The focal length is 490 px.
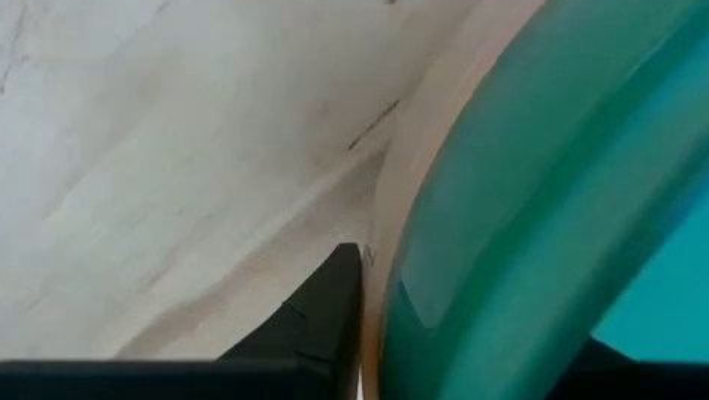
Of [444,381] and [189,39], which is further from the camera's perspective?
[189,39]

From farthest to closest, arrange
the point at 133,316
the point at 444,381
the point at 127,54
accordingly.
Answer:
1. the point at 133,316
2. the point at 127,54
3. the point at 444,381

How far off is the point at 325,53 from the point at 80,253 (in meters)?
0.090

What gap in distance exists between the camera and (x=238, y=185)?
134 millimetres

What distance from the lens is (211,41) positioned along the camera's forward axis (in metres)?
0.117

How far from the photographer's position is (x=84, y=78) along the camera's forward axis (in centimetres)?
11.7

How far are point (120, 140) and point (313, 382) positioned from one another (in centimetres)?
10.6

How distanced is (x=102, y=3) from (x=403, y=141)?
0.082 m

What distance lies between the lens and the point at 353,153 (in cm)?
13.4

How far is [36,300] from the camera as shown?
0.462 ft

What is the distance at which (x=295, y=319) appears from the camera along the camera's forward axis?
0.224ft

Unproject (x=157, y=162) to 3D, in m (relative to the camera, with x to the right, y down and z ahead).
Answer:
(-0.053, -0.010, 0.128)

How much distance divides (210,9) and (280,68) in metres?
0.022

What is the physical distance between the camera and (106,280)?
0.141 m

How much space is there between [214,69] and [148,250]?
57mm

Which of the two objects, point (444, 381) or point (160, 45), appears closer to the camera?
point (444, 381)

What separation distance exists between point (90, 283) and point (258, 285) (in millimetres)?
50

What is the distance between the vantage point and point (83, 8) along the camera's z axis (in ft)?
0.363

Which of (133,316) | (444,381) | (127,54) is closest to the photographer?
(444,381)

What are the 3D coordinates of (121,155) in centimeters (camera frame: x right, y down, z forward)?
(-6.2, -1.2, 12.6)

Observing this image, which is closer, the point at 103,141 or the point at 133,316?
the point at 103,141

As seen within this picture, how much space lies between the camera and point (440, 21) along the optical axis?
0.122 metres

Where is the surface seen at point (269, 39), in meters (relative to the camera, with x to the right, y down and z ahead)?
(-0.021, -0.040, 0.119)
